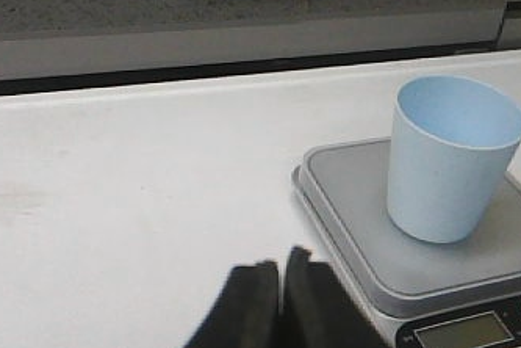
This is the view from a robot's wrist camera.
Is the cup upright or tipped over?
Upright
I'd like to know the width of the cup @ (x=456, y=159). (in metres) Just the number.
0.065
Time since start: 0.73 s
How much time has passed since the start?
0.73 s
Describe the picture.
A light blue cup stands on a grey digital scale on a white surface, with dark gripper fingers at the bottom edge.
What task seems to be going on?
Placing or picking up a cup on a scale
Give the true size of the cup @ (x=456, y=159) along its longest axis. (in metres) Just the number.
0.101
